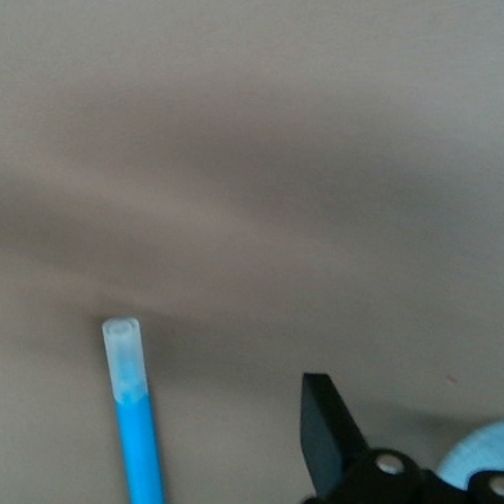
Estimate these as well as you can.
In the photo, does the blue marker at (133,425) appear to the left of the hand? yep
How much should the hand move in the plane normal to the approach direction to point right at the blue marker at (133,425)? left by 1.2 centimetres / down by 5.4 centimetres
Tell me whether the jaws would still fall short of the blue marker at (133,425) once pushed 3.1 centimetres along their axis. yep
